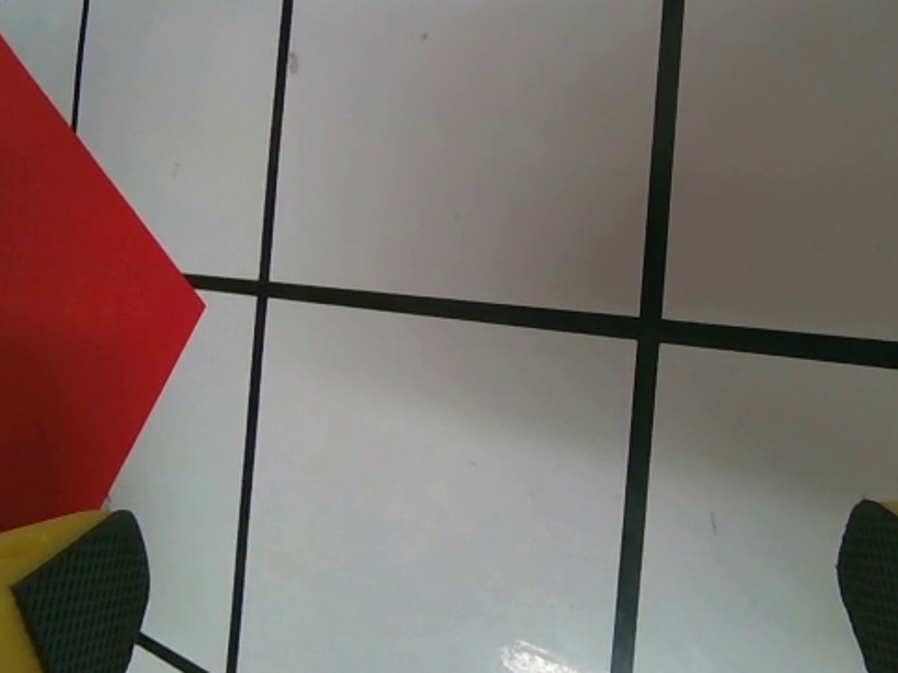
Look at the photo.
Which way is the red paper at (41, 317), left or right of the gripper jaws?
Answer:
Left.
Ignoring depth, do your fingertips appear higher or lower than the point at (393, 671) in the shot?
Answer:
Higher.
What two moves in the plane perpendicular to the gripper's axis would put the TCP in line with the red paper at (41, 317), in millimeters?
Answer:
148 millimeters to the left, 49 millimeters down.
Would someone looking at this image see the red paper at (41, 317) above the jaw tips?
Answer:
Yes.
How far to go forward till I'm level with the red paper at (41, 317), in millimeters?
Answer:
Roughly 142 millimeters.
